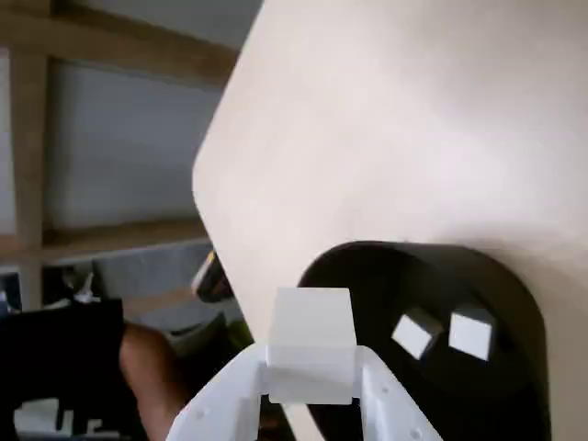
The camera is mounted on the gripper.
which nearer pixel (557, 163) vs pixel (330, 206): Pixel (557, 163)
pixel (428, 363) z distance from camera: 22.9 cm
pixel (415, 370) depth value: 23.6 cm
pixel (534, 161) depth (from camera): 17.6 cm
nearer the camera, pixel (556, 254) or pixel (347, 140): Pixel (556, 254)
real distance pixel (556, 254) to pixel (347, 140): 15.9 cm
